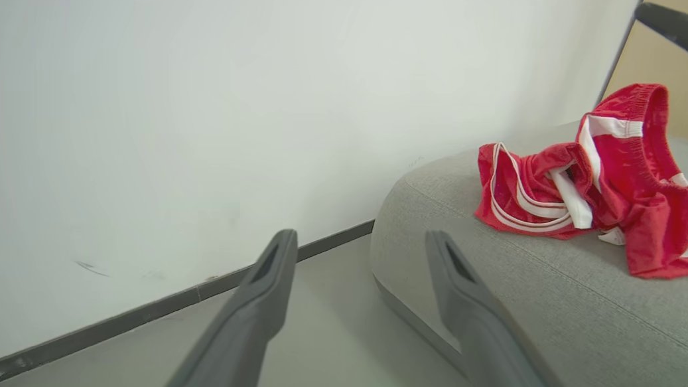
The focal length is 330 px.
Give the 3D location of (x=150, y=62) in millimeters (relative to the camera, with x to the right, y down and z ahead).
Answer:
(-316, -215, 557)

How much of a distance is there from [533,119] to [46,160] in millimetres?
1659

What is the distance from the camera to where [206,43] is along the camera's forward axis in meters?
0.592

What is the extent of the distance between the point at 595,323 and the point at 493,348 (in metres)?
0.432

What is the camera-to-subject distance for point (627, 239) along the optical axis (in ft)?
1.275

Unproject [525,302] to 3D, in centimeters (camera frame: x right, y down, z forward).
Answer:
(26.2, 15.7, 43.2)

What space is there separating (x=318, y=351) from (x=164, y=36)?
26.11 inches

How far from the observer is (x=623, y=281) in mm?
373

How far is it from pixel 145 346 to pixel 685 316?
919 mm

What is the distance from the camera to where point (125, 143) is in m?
0.579

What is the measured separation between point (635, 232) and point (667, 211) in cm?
4.3

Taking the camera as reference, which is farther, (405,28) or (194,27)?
(405,28)

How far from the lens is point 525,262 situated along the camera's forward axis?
0.441m

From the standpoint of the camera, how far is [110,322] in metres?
0.680

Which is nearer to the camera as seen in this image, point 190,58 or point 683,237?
point 683,237

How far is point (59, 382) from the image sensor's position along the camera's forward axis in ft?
1.962

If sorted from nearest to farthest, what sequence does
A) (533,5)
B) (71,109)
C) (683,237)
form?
(683,237) < (71,109) < (533,5)

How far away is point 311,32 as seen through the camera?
0.687 m

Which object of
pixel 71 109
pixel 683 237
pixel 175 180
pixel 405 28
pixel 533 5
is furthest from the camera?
pixel 533 5

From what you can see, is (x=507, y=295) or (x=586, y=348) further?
(x=507, y=295)

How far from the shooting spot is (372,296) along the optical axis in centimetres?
83.7

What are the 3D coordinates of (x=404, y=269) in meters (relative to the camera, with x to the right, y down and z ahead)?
(0.120, 0.150, 0.620)

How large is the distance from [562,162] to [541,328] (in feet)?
0.762
